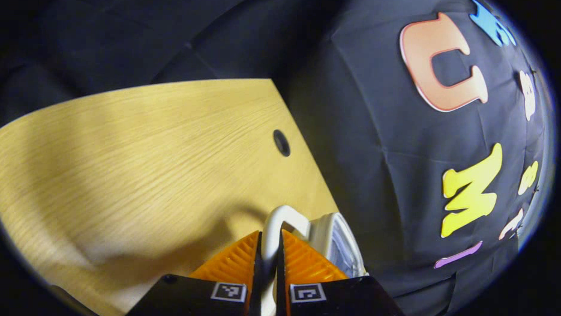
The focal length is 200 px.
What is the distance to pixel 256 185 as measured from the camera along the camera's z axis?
20.0 centimetres

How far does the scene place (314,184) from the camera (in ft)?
1.282

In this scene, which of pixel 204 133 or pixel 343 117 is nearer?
pixel 204 133

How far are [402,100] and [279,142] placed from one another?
29.5 cm

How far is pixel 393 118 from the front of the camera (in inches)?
14.29

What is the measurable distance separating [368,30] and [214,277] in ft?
1.554

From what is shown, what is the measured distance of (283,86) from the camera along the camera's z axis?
1.289 feet

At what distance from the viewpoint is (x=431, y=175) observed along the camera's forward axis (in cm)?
39.5

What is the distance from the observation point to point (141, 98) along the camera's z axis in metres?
0.098

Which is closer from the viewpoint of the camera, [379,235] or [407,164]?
[407,164]

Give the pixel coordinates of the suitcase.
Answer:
(341, 243)

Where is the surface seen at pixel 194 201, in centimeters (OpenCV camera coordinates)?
(-6.0, 3.5, 12.1)

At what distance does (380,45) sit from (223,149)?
38.6 cm

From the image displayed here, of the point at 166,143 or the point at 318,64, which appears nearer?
the point at 166,143

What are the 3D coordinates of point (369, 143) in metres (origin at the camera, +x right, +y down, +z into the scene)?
(0.206, -0.036, 0.406)

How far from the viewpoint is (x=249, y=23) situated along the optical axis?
1.018ft

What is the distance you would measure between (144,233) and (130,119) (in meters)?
0.078

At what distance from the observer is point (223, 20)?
11.86 inches

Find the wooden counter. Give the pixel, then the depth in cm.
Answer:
(133,161), 8.7 cm
